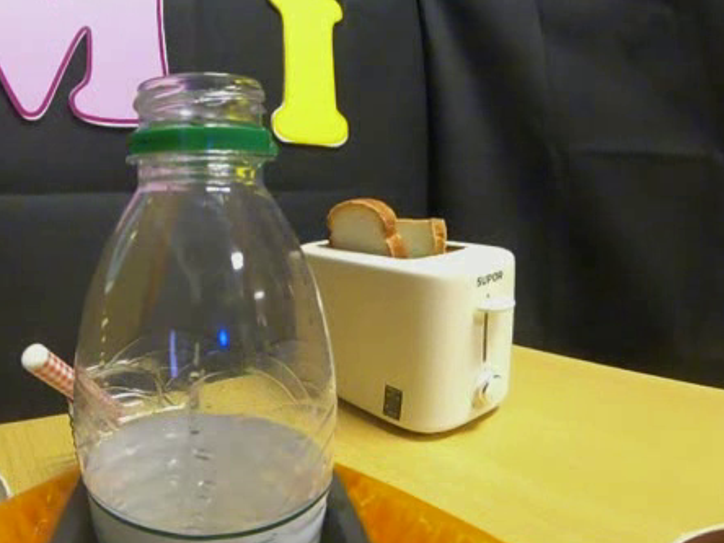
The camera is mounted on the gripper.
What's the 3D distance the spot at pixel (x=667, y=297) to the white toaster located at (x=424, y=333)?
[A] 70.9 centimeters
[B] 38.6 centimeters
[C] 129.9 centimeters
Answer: [A]
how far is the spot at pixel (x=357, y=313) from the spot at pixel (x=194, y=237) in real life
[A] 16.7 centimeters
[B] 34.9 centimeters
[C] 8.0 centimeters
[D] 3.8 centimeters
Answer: [B]
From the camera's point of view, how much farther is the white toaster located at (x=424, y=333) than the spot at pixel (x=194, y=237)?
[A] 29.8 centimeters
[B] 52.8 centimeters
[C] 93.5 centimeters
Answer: [A]
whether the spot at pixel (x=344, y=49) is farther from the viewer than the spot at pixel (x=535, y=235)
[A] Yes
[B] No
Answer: [B]
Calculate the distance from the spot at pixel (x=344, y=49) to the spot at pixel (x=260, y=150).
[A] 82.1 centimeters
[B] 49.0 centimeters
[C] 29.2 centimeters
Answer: [A]
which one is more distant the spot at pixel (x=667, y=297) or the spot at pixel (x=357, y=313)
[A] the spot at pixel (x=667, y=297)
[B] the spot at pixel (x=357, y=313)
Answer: [A]
